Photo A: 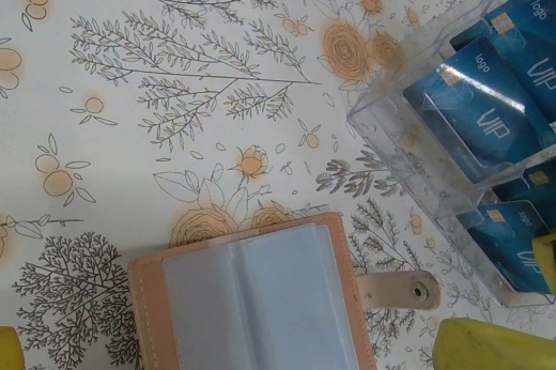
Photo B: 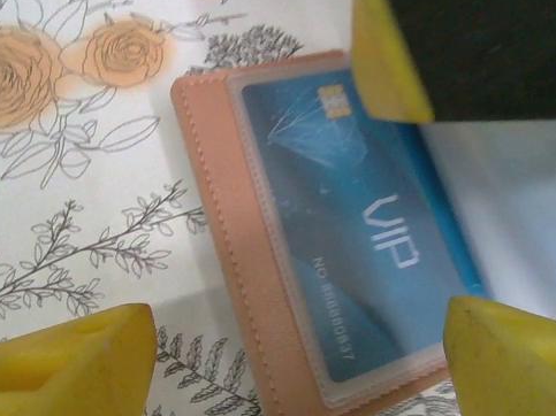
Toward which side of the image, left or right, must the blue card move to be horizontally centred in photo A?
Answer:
left
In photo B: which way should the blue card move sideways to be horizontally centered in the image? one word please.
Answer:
left
